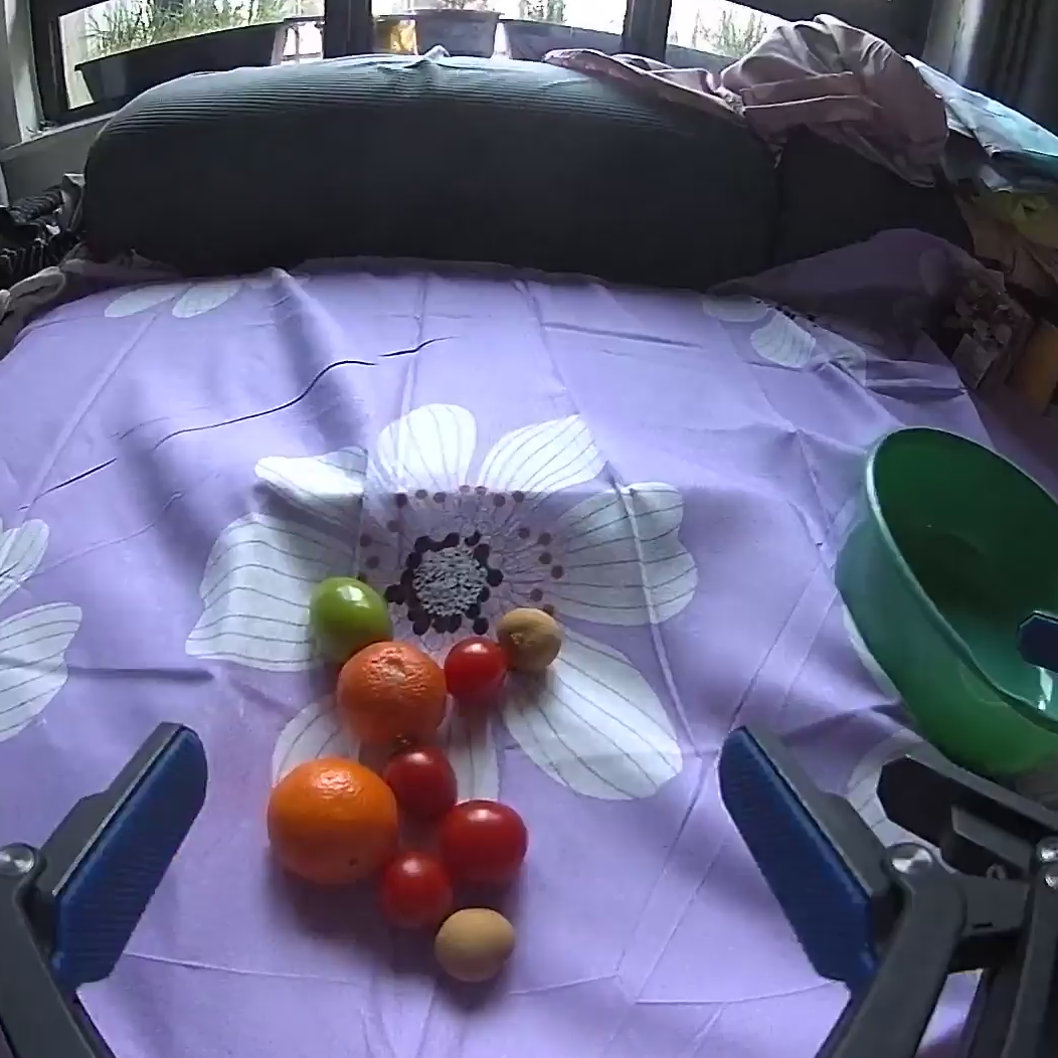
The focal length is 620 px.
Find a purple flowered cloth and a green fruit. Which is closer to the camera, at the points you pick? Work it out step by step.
Purple flowered cloth: pixel (671, 380), depth ≈ 42.3 cm
Green fruit: pixel (349, 616), depth ≈ 25.0 cm
Comparison: 25.0 < 42.3
Answer: green fruit
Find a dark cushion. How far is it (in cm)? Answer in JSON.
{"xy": [429, 169], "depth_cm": 50.7}
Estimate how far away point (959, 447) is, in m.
0.282
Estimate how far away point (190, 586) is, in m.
0.261
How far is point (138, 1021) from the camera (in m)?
0.132
